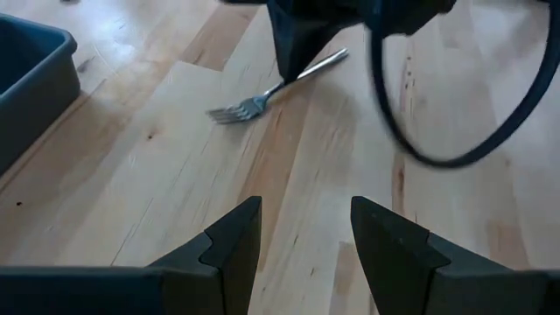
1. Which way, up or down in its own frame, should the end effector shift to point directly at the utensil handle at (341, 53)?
Up
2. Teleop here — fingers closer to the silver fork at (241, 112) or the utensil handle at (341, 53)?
The silver fork
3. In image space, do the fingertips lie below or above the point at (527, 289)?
Above
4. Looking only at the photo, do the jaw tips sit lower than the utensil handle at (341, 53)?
Yes
